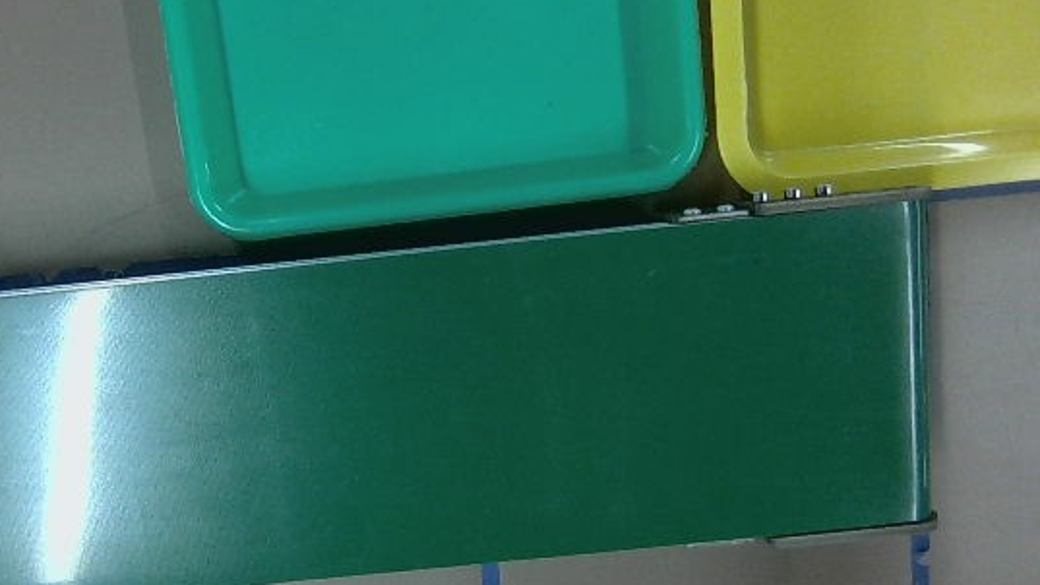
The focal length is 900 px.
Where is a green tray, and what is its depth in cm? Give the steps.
Location: (417, 33)
Edges: (168, 47), (693, 6)
Size in pixels = √((693 - 168)² + (47 - 6)²) = 527 px
True size ≈ 25.1 cm
Distance = focal length · true size / size in pixels = 900 · 25.1 / 527 = 42.9 cm
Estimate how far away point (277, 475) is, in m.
0.420
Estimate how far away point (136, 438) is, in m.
0.418
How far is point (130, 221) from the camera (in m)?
0.470
